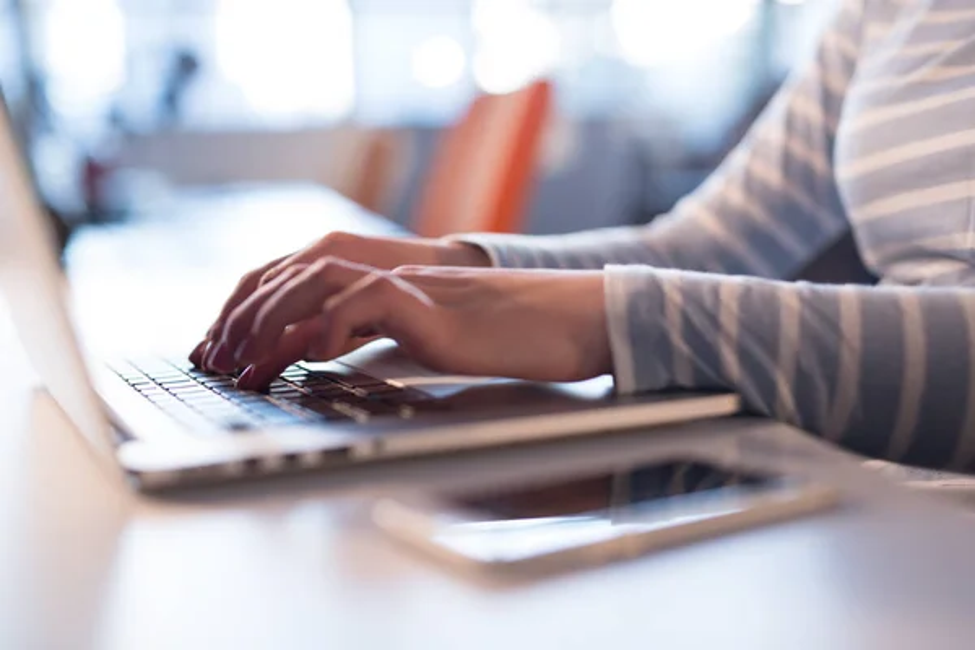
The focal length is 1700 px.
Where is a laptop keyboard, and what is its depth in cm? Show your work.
Location: (278, 398)
Opposite edges: (109, 366), (437, 405)
Apparent size = √((437 − 109)² + (405 − 366)²) = 330 px
Actual size ≈ 14.0 cm
Distance from the camera = focal length × actual size / apparent size = 1700 × 14.0 / 330 = 72.1 cm
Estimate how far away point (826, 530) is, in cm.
58.8
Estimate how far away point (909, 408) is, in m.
0.726
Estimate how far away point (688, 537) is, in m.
0.579
